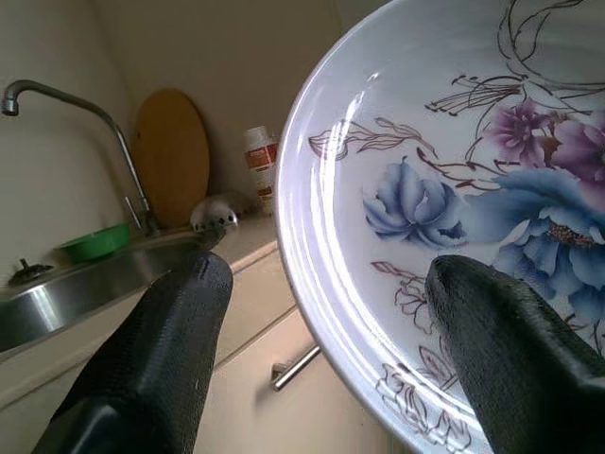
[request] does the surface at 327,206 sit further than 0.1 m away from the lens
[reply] yes
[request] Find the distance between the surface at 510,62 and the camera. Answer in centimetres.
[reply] Approximately 15.8 cm.
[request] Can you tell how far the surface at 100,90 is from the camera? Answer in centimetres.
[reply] Roughly 86.7 cm.
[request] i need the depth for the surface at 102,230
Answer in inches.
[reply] Roughly 33.4 in from the viewpoint.
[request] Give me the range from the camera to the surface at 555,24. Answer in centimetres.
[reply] It's about 15.3 cm away.
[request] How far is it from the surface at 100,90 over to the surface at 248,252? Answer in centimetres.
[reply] Around 69.5 cm, point to point.
